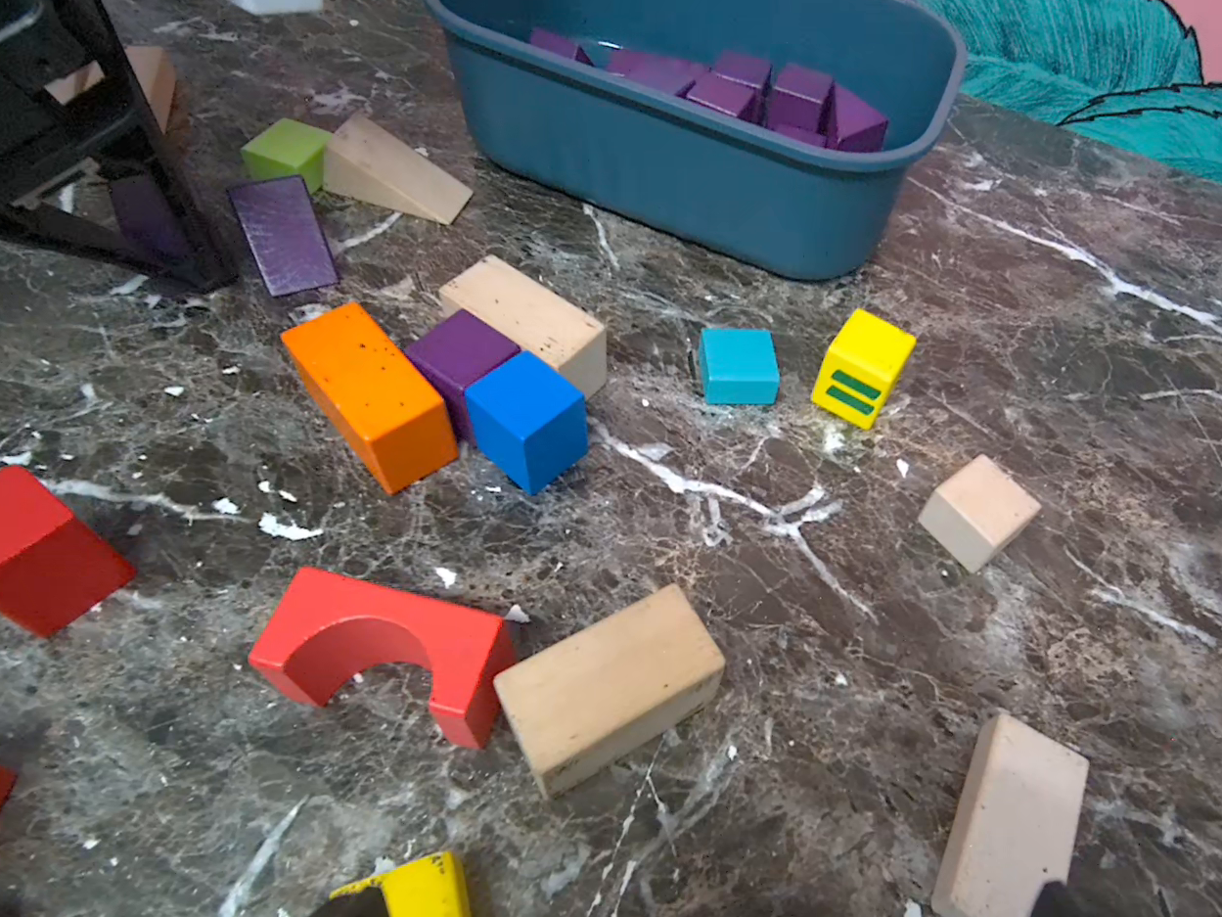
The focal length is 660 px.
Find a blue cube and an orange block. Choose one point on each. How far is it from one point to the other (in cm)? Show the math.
Blue cube: pixel (527, 417), depth ≈ 22.6 cm
Orange block: pixel (365, 384), depth ≈ 22.6 cm
Offset across the image ≈ 5.7 cm
Depth offset = 22.6 − 22.6 = 0.0 cm
Straight-line distance = √(offset across the image² + depth offset²) = √(5.7² + 0.0²) = 5.7 cm
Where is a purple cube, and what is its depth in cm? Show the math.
Pixel: (463, 347)
Edges: (439, 393), (510, 341)
Apparent span = √((510 − 439)² + (393 − 341)²) = 88 px
True span ≈ 3.1 cm
Distance = focal length × true span ÷ apparent span = 660 × 3.1 ÷ 88 = 23.2 cm
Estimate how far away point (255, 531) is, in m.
0.226
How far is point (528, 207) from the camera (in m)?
0.331
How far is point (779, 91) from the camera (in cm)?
35.6
